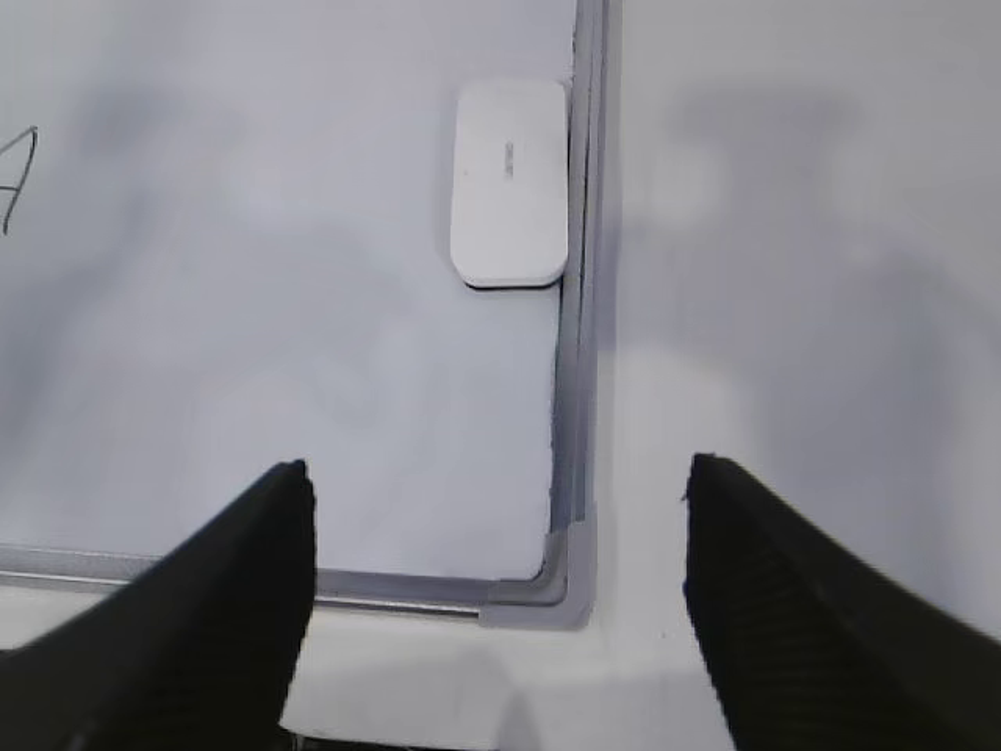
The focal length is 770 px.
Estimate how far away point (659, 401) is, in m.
0.388
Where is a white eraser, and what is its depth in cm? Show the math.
Pixel: (509, 180)
Edges: (454, 183), (566, 183)
Size in pixels = 566 - 454 = 112 px
Real size: about 5.9 cm
Distance from the camera = focal length * real size / size in pixels = 770 * 5.9 / 112 = 40.6 cm
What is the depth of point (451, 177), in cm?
44.4
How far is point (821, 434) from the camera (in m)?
0.375
